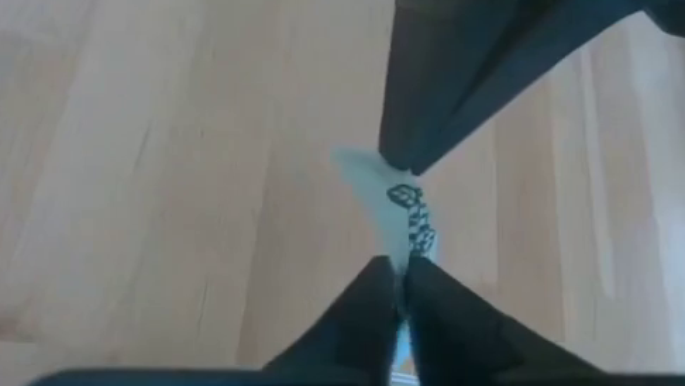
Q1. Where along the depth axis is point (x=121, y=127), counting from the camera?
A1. 21.6 cm

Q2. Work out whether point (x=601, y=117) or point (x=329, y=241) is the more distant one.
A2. Point (x=601, y=117)

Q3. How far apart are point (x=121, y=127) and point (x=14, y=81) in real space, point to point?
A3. 4.7 cm

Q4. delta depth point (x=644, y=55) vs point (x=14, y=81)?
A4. 18.6 cm

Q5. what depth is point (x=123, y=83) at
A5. 22.3 cm

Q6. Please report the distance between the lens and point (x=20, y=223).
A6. 18.8 cm

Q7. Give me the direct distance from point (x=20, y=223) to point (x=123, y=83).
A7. 7.8 cm

